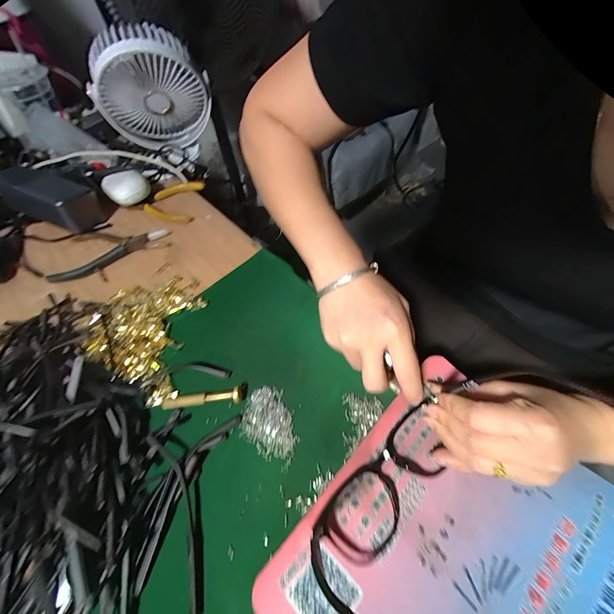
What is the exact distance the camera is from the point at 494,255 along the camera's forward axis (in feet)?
1.019

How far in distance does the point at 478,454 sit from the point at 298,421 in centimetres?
14.1

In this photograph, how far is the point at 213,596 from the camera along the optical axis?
19.4cm

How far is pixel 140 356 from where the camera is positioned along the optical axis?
0.285 metres

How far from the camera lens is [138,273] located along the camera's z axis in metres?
0.351

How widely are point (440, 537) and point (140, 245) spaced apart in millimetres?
444

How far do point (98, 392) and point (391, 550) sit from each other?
0.276 m

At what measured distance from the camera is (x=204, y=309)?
31.6 cm

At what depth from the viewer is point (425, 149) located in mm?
1616

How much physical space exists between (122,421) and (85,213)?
0.339m

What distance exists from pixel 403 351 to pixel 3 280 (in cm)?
50.5

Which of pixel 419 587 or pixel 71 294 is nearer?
pixel 419 587

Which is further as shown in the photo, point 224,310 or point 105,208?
point 105,208

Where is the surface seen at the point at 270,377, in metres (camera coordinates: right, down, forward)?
(-0.036, 0.071, 0.271)

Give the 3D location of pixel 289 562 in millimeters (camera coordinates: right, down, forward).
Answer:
(-13, 185, 196)

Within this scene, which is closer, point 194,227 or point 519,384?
point 519,384

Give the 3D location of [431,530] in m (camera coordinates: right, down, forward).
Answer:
(0.092, 0.165, 0.201)

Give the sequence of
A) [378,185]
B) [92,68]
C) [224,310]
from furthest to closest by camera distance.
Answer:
1. [378,185]
2. [92,68]
3. [224,310]

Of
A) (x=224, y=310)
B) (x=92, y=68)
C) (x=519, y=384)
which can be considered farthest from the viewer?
(x=92, y=68)

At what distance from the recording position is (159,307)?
0.319 metres

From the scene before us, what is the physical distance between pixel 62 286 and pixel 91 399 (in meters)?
0.192

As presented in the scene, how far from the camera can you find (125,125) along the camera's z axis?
44.4 cm

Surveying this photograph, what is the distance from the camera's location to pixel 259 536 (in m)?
0.209
